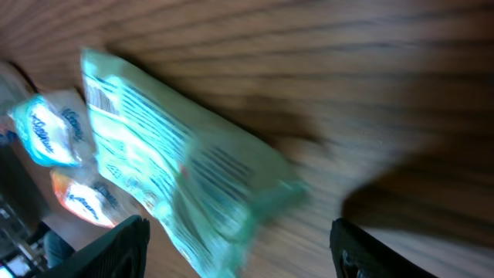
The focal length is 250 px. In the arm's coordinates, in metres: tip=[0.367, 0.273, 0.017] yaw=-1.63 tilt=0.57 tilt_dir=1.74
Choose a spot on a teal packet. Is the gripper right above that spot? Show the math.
Teal packet: at (210, 180)
Spot straight below the gripper: (244, 229)
Error right in the picture ≈ -0.012 m
Error up in the picture ≈ 0.020 m
Picture right, in the arm's axes = (cos(yaw), sin(yaw)) = (cos(-1.63), sin(-1.63)) = (-0.059, -0.998)
Picture up, in the arm's axes = (-sin(yaw), cos(yaw)) = (0.998, -0.059)
Move = error right × picture right + error up × picture up = -0.012 × (-0.059, -0.998) + 0.020 × (0.998, -0.059) = (0.021, 0.011) m
New position = tip + move = (0.367, 0.273) + (0.021, 0.011) = (0.388, 0.284) m
Length of the move = √(0.021² + 0.011²) = 0.024 m
Lined up (within 0.02 m)? 0.024 ≥ 0.02, so no
